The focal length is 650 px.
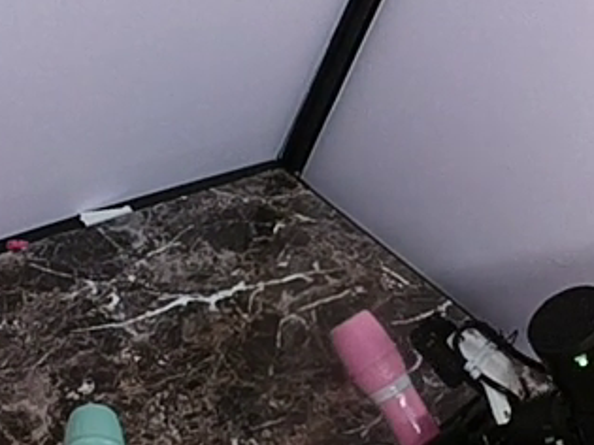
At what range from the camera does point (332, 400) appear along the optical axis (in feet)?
1.887

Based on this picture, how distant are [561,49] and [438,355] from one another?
44.3 centimetres

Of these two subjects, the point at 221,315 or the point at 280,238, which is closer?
the point at 221,315

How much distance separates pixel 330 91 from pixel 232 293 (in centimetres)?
37.0

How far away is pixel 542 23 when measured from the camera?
70.7cm

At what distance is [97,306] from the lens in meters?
0.561

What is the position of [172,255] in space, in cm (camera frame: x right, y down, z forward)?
(-12.8, 3.3, 65.7)

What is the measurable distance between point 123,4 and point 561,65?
0.490 meters

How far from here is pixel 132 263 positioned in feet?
2.051

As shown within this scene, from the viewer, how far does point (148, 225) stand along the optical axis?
68.1 cm

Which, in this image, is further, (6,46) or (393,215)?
(393,215)

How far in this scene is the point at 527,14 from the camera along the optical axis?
2.346 ft

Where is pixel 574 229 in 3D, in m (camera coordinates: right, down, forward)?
(0.338, 0.005, 0.741)

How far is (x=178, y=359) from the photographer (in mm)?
549

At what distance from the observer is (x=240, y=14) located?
0.686m

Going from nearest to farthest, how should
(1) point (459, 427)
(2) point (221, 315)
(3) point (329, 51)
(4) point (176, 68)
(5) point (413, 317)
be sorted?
(1) point (459, 427), (2) point (221, 315), (4) point (176, 68), (5) point (413, 317), (3) point (329, 51)

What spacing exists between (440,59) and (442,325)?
1.484 feet

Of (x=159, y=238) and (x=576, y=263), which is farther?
(x=576, y=263)

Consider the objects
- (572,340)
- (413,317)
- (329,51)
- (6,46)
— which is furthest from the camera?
(329,51)

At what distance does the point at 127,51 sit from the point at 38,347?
285 millimetres

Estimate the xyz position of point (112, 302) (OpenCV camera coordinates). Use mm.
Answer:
(-168, 71, 570)

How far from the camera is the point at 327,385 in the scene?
0.587m

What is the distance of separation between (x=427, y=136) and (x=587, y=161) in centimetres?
21.6
